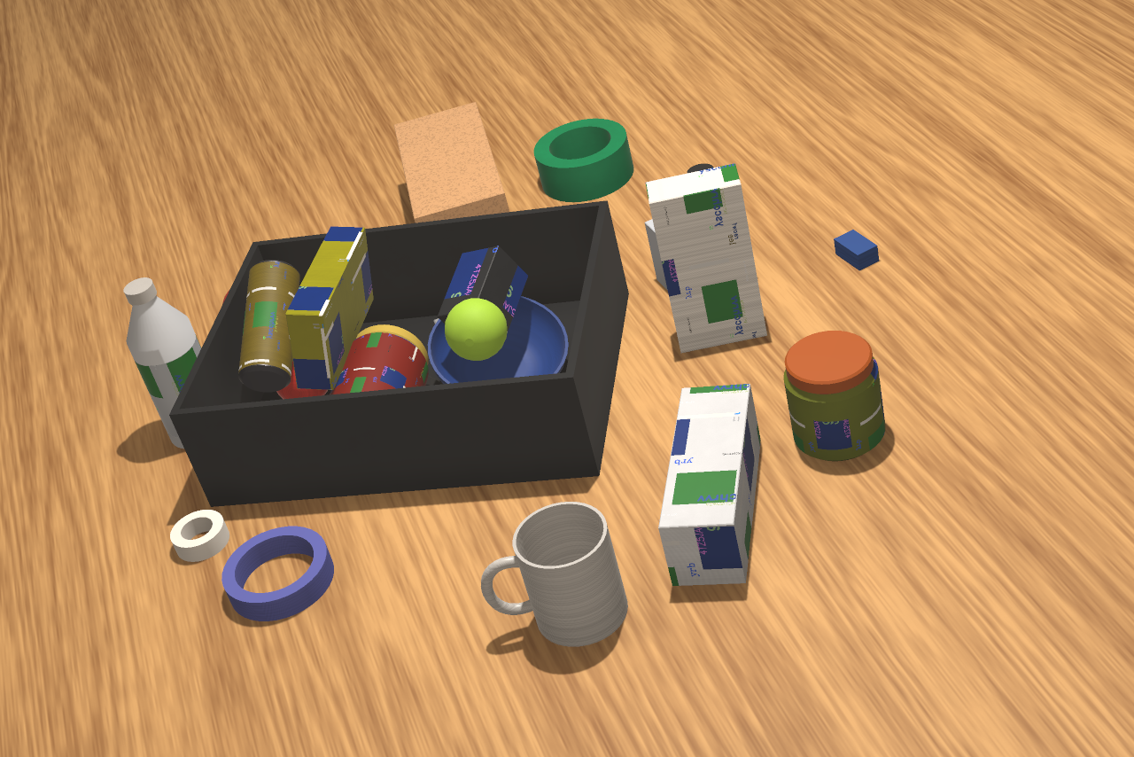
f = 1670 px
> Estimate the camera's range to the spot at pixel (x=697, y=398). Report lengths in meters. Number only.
1.53
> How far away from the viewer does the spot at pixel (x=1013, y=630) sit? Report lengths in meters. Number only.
1.33
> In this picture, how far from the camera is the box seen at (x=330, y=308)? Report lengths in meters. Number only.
1.61
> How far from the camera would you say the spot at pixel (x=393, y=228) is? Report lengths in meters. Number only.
1.80
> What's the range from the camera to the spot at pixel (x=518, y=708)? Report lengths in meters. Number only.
1.37
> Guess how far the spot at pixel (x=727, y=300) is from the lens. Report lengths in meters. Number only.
1.68
